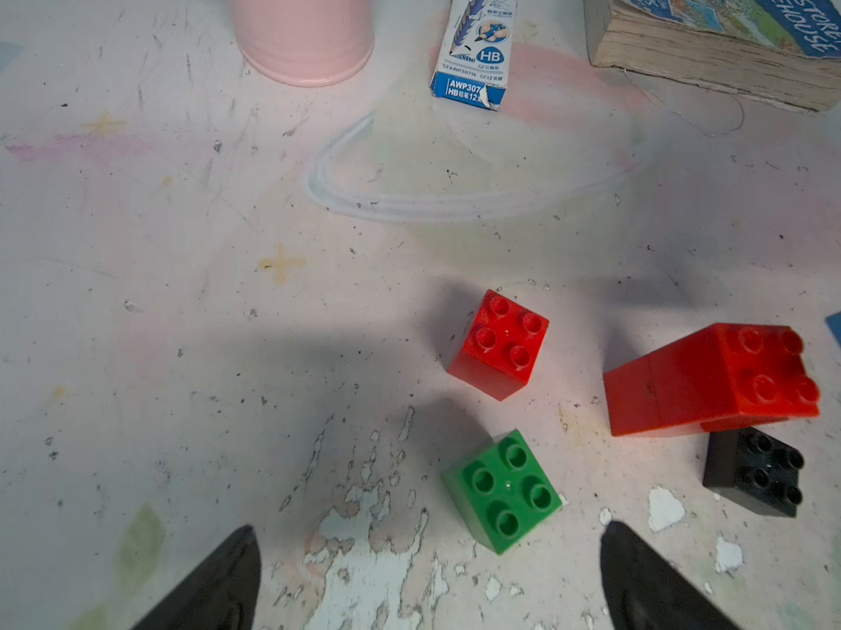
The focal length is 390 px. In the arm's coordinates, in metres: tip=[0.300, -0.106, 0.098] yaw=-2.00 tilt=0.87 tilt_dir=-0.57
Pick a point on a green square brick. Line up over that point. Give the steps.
Green square brick: at (501, 490)
Going straight down, the gripper lands at: (399, 506)
Error right in the image ≈ 0.036 m
Error up in the image ≈ 0.007 m
Image right, in the arm's axes = (cos(yaw), sin(yaw)) = (cos(-2.00), sin(-2.00)) = (-0.416, -0.909)
Image up, in the arm's axes = (-sin(yaw), cos(yaw)) = (0.909, -0.416)
Move = error right * image right + error up * image up = 0.036 * (-0.416, -0.909) + 0.007 * (0.909, -0.416) = (-0.009, -0.036) m
New position = tip + move = (0.300, -0.106) + (-0.009, -0.036) = (0.291, -0.142) m
Distance to move = sqrt((-0.009)^2 + (-0.036)^2) = 0.037 m
Lined up to begin with (within 0.02 m)? 0.037 >= 0.02, so no
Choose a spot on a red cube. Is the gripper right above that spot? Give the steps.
Red cube: at (494, 361)
Going straight down, the gripper lands at: (399, 506)
Error right in the image ≈ 0.037 m
Error up in the image ≈ 0.054 m
Image right, in the arm's axes = (cos(yaw), sin(yaw)) = (cos(-2.00), sin(-2.00)) = (-0.416, -0.909)
Image up, in the arm's axes = (-sin(yaw), cos(yaw)) = (0.909, -0.416)
Move = error right * image right + error up * image up = 0.037 * (-0.416, -0.909) + 0.054 * (0.909, -0.416) = (0.034, -0.056) m
New position = tip + move = (0.300, -0.106) + (0.034, -0.056) = (0.334, -0.162) m
Distance to move = sqrt(0.034^2 + (-0.056)^2) = 0.066 m
Lined up (within 0.02 m)? 0.066 >= 0.02, so no
